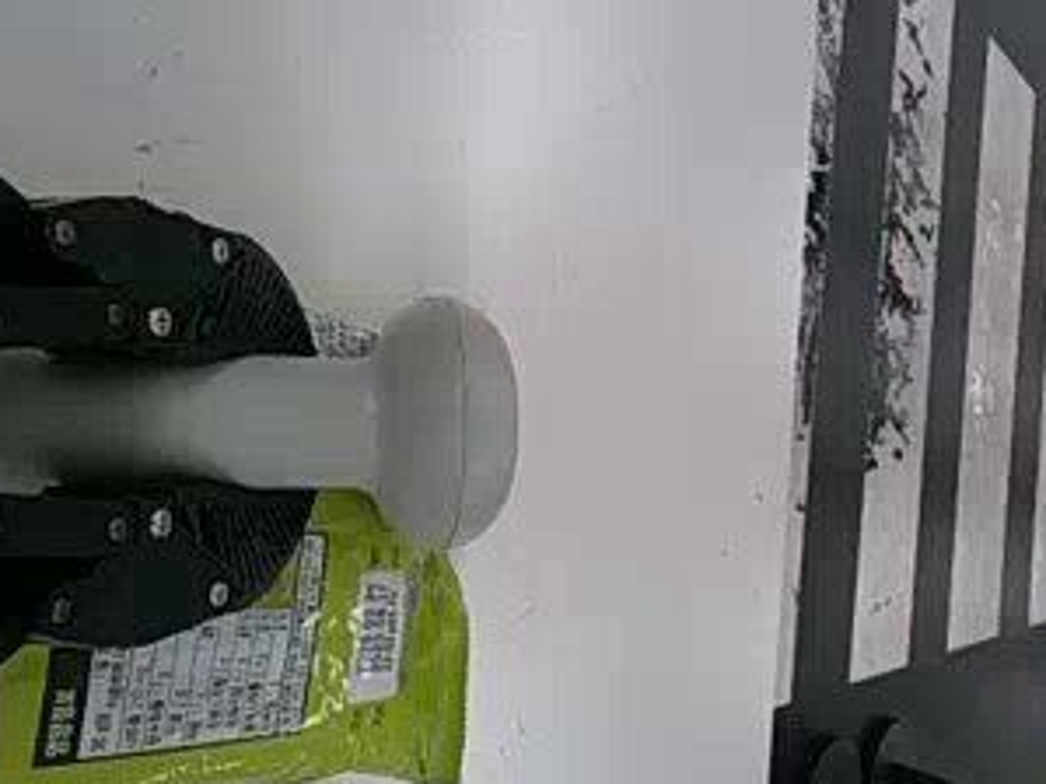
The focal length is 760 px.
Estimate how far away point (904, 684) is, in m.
2.445
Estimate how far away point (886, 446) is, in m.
2.294
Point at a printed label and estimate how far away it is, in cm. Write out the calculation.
Position in the image: (379, 635)
Opposite edges: (373, 696), (386, 571)
Size in the image = sqrt((386 - 373)^2 + (696 - 571)^2) = 126 px
Physical size ≈ 3.9 cm
Depth = focal length * physical size / size in the image = 760 * 3.9 / 126 = 23.5 cm
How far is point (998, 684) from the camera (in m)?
3.076
